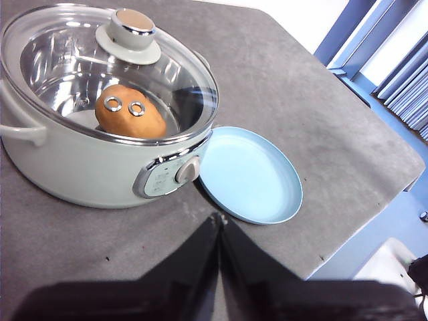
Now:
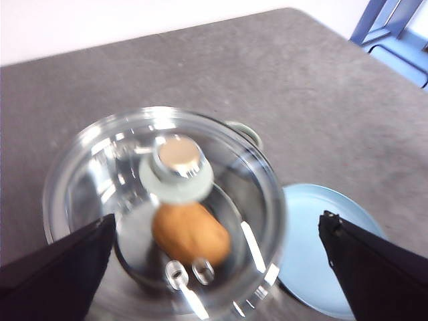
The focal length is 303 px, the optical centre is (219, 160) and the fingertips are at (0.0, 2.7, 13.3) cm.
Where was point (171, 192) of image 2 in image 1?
[121, 51]
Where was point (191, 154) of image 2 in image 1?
[145, 24]
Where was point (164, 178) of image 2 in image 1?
[117, 37]
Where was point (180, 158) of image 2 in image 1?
[134, 23]
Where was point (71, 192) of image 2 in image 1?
[30, 49]
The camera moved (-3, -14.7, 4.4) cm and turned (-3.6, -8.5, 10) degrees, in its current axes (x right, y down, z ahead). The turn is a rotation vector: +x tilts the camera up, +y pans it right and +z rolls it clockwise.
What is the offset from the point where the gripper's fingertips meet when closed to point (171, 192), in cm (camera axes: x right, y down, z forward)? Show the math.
Match in image 1: (121, 51)
Lens distortion: small
With the camera's turn undone = (121, 51) rotated by (3.6, 8.5, -10) degrees = (148, 49)
Disparity in y = 49 − 192 = -143 px
Pixels from centre = 49 − 160 = -111 px
Depth = (focal length × move down − pixels from centre × move ahead) / disparity = (303 × (-14.7) − (-111) × 4.4) / (-143) = (-4454.1 − (-488.4)) / (-143) = -3965.7 / (-143) = 27.7 cm
Right of the camera = (x − centre x) × depth / focal length = (171 − 219) × 27.7 / 303 = -4.4 cm
Down from the camera = (y − centre y) × depth / focal length = (192 − 160) × 27.7 / 303 = 2.9 cm
From the fingertips = (right, down, depth) − fingertips = (-4.4, 2.9, 27.7) − (0.0, 2.7, 13.3) = (-4.4, 0.2, 14.4) cm
Between the fingers? no
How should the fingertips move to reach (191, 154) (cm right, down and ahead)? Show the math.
Match in image 1: (145, 24)
Lens distortion: small
With the camera's turn undone = (145, 24) rotated by (3.6, 8.5, -10) degrees = (166, 16)
Disparity in y = 16 − 154 = -138 px
Pixels from centre = 16 − 160 = -144 px
Depth = (focal length × move down − pixels from centre × move ahead) / disparity = (303 × (-14.7) − (-144) × 4.4) / (-138) = (-4454.1 − (-633.6)) / (-138) = -3820.5 / (-138) = 27.7 cm
Right of the camera = (x − centre x) × depth / focal length = (191 − 219) × 27.7 / 303 = -2.6 cm
Down from the camera = (y − centre y) × depth / focal length = (154 − 160) × 27.7 / 303 = -0.5 cm
From the fingertips = (right, down, depth) − fingertips = (-2.6, -0.5, 27.7) − (0.0, 2.7, 13.3) = (-2.6, -3.2, 14.4) cm
Between the fingers? no
